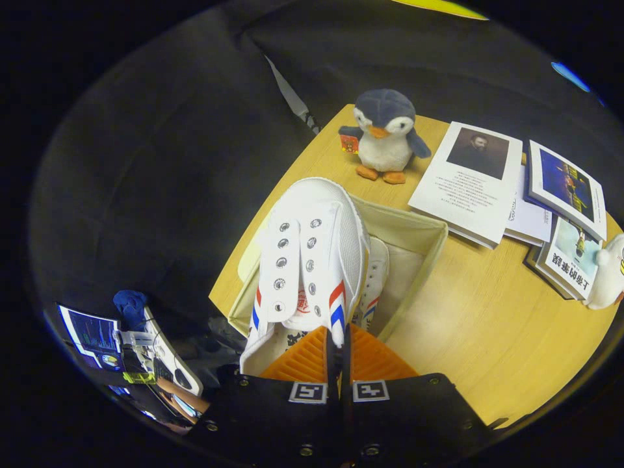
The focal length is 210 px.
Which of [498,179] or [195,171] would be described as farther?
[195,171]

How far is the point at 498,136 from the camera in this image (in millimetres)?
273

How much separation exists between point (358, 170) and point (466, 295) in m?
0.379

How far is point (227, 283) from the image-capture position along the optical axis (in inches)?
21.07

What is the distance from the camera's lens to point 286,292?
13.4cm

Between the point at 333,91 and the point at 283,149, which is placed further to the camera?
the point at 283,149

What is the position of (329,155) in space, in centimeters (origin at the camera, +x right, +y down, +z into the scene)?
(4.2, -23.9, 52.7)

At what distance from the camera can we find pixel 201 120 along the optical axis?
1.970 feet

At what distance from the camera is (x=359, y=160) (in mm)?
484

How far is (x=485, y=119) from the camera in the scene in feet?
1.129

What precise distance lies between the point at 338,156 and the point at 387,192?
17.9 cm

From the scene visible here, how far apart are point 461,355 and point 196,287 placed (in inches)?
43.98

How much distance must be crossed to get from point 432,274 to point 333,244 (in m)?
0.298

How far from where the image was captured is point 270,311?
0.433 feet

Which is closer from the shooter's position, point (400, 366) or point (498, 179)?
point (400, 366)

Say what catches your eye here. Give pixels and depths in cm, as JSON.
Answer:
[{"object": "white sneaker", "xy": [309, 259], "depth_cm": 13.7}, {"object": "open fabric storage box", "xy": [420, 237], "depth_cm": 26.7}, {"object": "plush penguin", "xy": [383, 133], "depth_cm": 29.8}, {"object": "worktop", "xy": [489, 312], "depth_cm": 26.0}]

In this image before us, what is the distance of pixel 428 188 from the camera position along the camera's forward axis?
0.324m

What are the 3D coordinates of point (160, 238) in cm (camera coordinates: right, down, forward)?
(-63.6, 1.1, 72.3)
